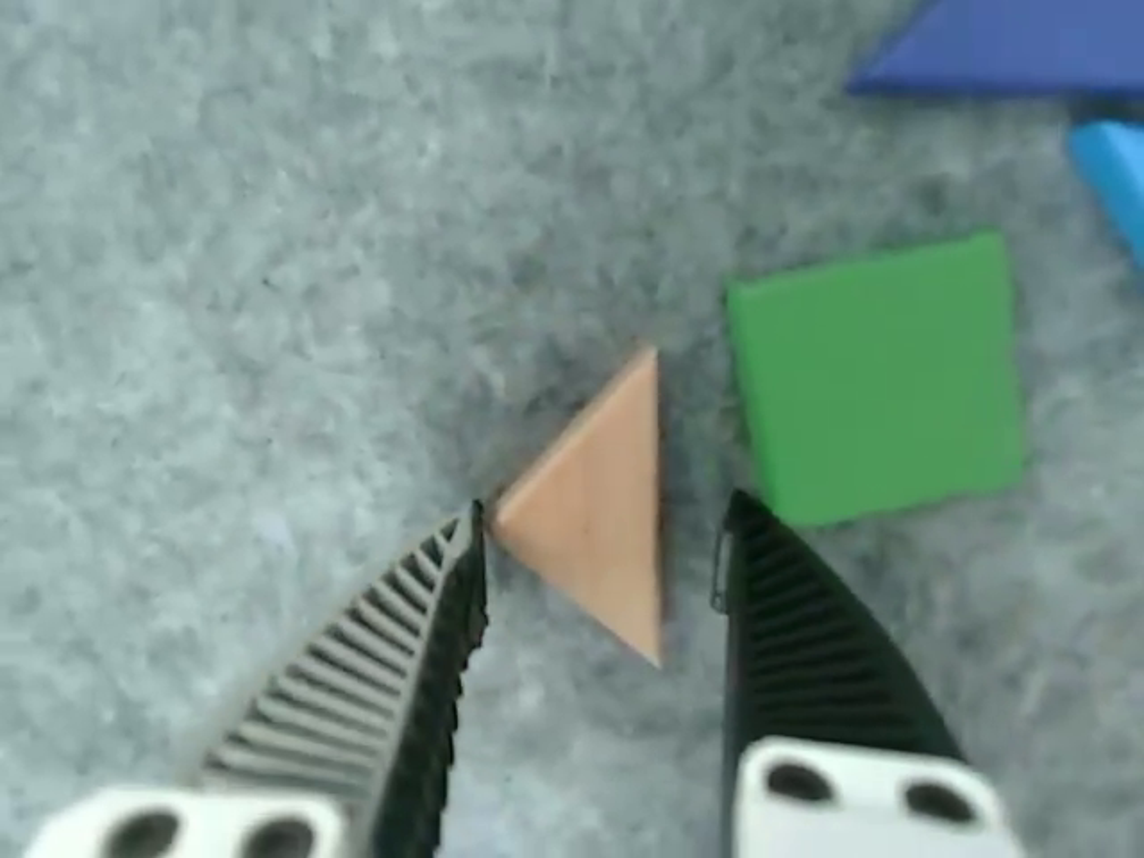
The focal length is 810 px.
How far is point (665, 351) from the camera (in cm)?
11.6
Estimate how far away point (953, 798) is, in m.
0.073
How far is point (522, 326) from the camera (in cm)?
11.5
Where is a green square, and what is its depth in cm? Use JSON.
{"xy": [876, 376], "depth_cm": 10.8}
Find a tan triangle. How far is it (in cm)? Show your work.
Pixel: (608, 560)
Opposite edges: (495, 508), (660, 505)
Size in the image = √((660 - 495)² + (508 - 505)²) = 165 px
Actual size ≈ 2.3 cm
Depth = focal length × actual size / size in the image = 810 × 2.3 / 165 = 11.3 cm
